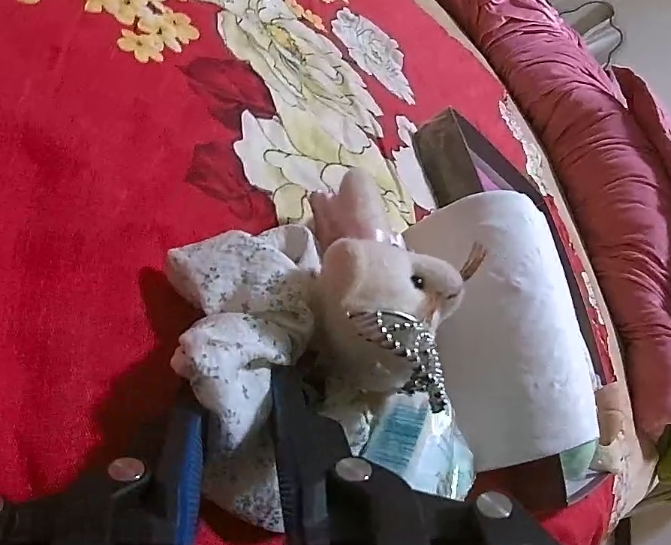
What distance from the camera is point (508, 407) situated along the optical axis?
0.175 m

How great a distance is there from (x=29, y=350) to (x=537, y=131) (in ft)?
3.737

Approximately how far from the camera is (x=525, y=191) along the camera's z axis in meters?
0.485

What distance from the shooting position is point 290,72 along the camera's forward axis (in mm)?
271

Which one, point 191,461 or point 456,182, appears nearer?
point 191,461

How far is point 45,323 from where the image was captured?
104 millimetres

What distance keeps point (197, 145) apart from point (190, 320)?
0.079m

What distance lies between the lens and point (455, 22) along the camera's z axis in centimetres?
103.3

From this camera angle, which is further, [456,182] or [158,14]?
[456,182]

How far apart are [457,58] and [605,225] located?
1.490 ft

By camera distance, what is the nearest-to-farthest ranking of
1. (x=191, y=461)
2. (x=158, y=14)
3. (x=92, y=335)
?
(x=191, y=461)
(x=92, y=335)
(x=158, y=14)

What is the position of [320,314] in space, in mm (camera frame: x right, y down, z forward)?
(-4, 11, 121)

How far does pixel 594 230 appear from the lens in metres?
0.846

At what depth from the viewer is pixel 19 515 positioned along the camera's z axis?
57mm

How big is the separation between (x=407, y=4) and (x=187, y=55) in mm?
526

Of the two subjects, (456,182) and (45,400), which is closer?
(45,400)

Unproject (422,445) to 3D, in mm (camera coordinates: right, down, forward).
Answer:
(29, 54, 138)

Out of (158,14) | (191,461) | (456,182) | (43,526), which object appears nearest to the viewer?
(43,526)

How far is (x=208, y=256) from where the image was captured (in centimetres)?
12.4

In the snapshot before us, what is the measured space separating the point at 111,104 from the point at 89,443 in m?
0.124

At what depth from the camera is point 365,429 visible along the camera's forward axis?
129mm

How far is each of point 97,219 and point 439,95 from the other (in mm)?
460

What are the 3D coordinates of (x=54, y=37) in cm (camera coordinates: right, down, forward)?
(-11.1, -9.8, 14.5)
